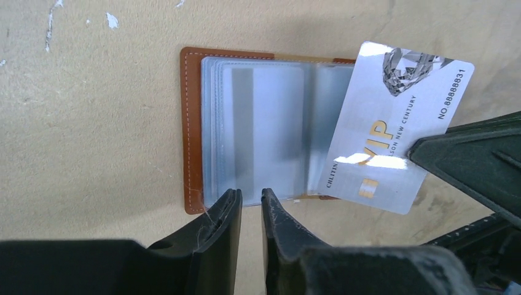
[request] If the gripper were to line up with the brown card holder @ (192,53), would it shift left or right? Reply in plain English.
[reply] With the gripper as reference, the brown card holder sits to the left.
[request] Is the white credit card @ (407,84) less than 5 centimetres from the gripper's fingertips?
[reply] no
[request] Ignoring left-right and up-down, how far ahead of the fingers along the tool axis is the brown card holder? Report lengths in cm. Reply in plain English.
[reply] For the fingertips to be even with the brown card holder, the arm must advance 6.1 centimetres.
